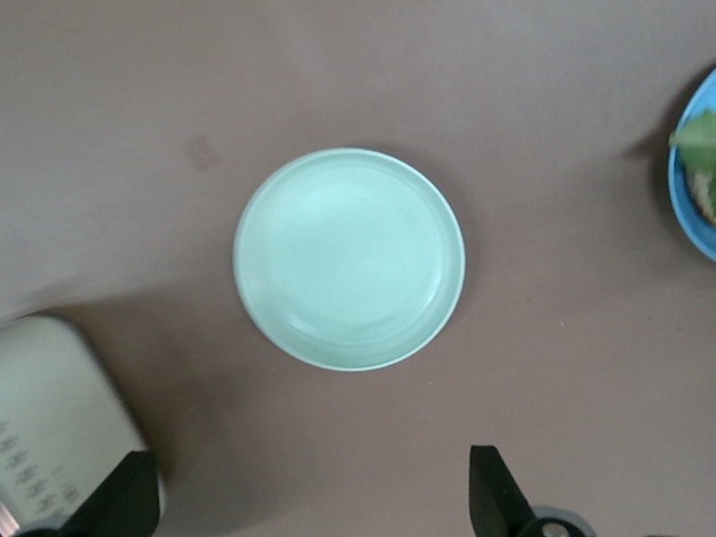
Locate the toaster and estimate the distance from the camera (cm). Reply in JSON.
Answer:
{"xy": [21, 431], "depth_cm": 38.7}

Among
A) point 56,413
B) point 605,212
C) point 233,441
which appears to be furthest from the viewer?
point 233,441

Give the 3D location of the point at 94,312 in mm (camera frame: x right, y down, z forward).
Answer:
(-254, 42, 502)

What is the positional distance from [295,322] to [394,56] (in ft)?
0.816

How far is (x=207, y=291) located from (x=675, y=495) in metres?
0.509

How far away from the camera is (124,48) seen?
439 millimetres

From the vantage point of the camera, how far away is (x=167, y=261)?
1.598 feet

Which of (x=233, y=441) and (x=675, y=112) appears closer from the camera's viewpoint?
(x=675, y=112)

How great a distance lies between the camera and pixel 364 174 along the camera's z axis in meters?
0.449

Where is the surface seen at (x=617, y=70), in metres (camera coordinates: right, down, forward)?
(0.215, -0.165, 0.434)

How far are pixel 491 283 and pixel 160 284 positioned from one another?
1.008 feet

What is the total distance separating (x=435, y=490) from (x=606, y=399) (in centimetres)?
19.2

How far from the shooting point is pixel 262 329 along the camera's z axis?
18.73 inches

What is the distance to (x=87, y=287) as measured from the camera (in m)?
0.495

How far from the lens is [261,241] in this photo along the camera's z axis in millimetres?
466

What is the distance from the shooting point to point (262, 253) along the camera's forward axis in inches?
18.46

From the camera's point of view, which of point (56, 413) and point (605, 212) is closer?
point (56, 413)

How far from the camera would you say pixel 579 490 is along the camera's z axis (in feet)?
1.760

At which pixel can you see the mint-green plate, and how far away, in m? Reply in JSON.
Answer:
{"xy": [349, 258], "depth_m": 0.473}
